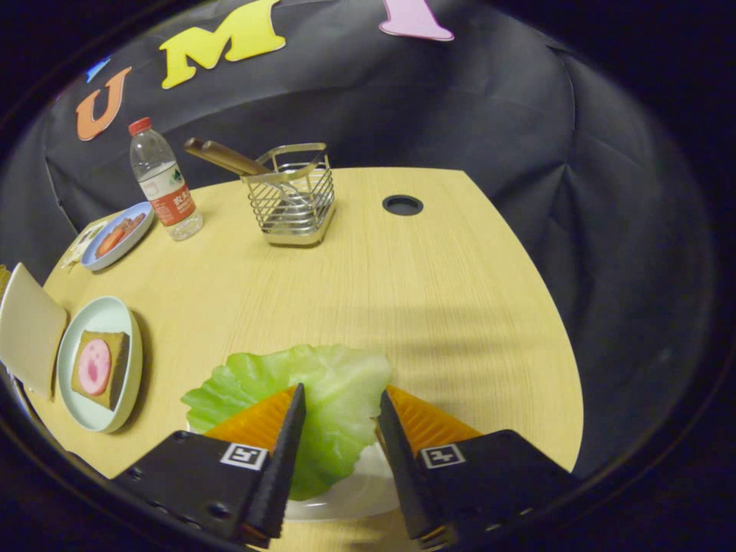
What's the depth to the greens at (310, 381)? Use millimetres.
148 millimetres
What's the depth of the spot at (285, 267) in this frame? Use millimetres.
261 millimetres
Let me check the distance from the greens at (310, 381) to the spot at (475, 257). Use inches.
9.0 inches
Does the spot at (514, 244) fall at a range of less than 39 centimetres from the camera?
yes
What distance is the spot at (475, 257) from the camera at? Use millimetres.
268 millimetres
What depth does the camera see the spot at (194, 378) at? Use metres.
0.160 metres
